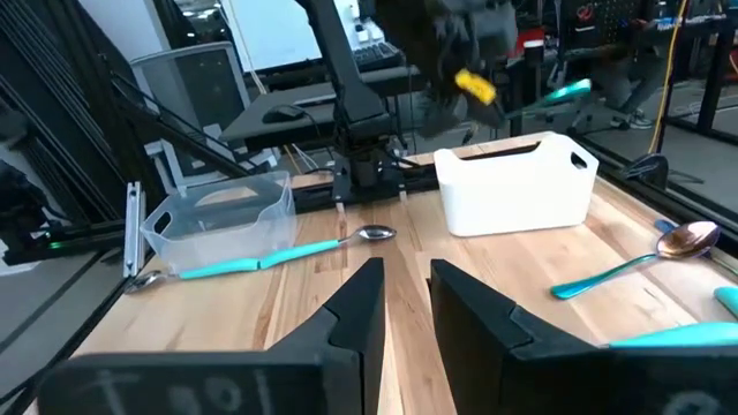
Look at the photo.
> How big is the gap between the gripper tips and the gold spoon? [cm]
42.4 cm.
